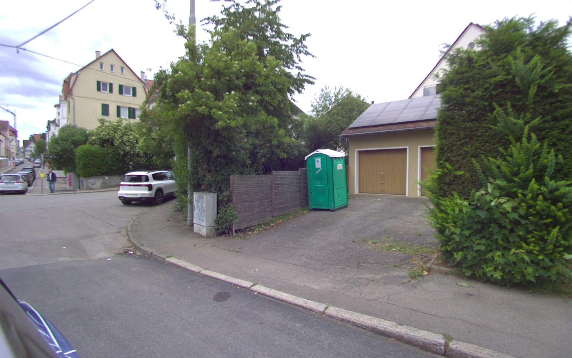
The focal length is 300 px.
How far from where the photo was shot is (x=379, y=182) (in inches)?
570

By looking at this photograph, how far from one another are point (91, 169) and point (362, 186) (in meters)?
22.2

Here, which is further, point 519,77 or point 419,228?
point 419,228

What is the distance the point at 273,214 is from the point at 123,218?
20.1ft

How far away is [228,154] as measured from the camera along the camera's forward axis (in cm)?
802

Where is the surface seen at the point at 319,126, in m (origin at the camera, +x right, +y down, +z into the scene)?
(2.79, -3.66, 21.81)

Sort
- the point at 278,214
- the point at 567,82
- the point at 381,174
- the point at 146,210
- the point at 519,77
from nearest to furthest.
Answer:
1. the point at 567,82
2. the point at 519,77
3. the point at 278,214
4. the point at 146,210
5. the point at 381,174

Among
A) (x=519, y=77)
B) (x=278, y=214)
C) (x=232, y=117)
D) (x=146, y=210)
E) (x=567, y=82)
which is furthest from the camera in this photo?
(x=146, y=210)

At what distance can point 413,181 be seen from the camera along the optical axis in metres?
13.2

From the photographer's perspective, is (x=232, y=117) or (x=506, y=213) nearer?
(x=506, y=213)

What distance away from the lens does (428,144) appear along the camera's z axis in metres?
12.8

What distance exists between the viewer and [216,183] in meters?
8.10

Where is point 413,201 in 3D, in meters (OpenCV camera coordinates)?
(5.20, 0.92, 11.72)

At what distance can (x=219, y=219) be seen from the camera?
777 centimetres

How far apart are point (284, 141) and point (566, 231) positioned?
667 centimetres

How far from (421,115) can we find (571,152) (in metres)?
10.4

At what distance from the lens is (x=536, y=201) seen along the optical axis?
3662 millimetres

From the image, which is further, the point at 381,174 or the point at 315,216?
the point at 381,174

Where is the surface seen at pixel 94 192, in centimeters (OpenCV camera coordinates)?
(-1480, 111, 2350)

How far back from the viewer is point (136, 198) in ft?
47.0

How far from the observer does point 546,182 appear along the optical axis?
3.51m

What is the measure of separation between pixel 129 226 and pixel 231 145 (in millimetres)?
4787

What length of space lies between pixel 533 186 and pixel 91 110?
1918 inches
